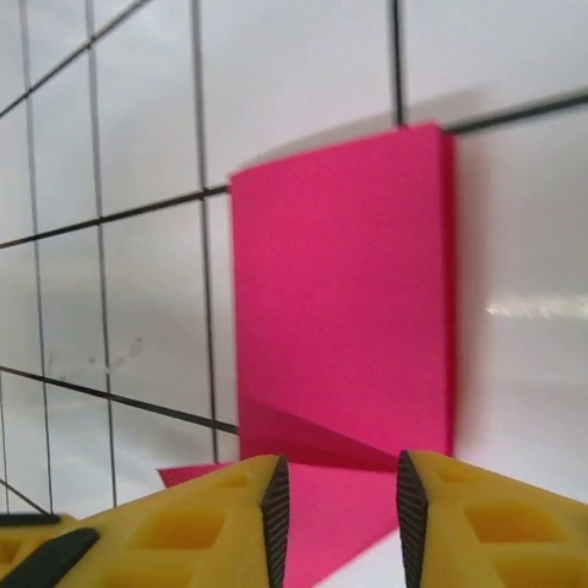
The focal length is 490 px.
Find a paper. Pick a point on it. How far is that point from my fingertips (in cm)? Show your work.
Where the fingertips would meet: pixel (343, 477), depth ≈ 9.3 cm
Paper: pixel (344, 305), depth ≈ 15.5 cm
Forward = object depth - fingertip depth = 15.5 - 9.3 = 6.2 cm
Right of the fingertips ≈ 0.2 cm
Down from the fingertips ≈ -3.2 cm
Straight-line distance = sqrt(forward^2 + right^2 + down^2) = sqrt(6.2^2 + 0.2^2 + (-3.2)^2) = 7.0 cm
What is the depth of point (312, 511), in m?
0.170
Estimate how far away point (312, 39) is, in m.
0.165
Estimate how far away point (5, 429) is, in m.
0.403
